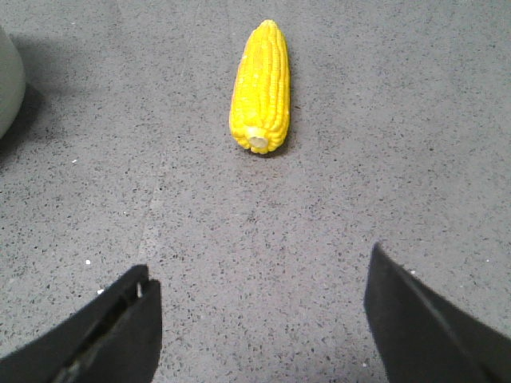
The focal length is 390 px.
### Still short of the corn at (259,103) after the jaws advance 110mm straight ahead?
Yes.

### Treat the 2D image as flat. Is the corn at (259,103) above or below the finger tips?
Above.

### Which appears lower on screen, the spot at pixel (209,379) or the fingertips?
The spot at pixel (209,379).

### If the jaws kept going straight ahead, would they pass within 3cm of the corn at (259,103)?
Yes.

